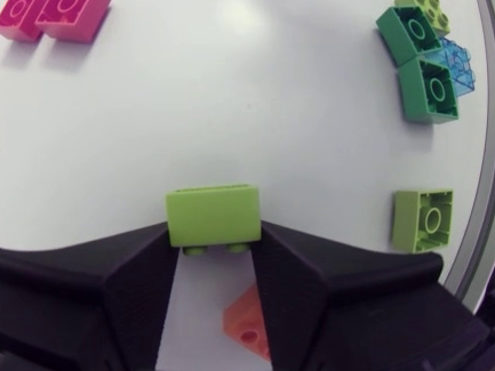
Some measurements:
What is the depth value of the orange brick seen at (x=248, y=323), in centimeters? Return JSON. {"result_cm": 9.1}
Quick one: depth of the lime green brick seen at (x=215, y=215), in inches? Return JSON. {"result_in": 3.3}
